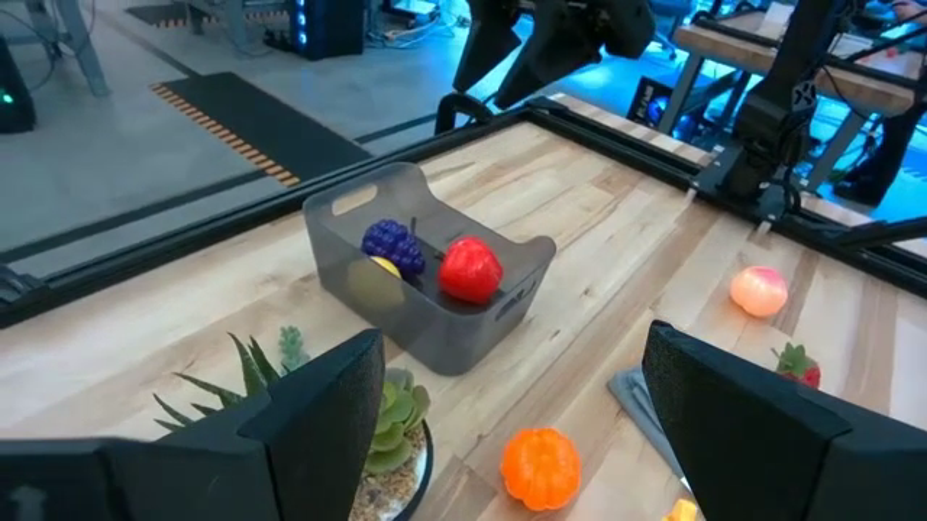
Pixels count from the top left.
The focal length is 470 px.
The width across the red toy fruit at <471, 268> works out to 5 centimeters.
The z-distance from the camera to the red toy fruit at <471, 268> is 42 centimeters.
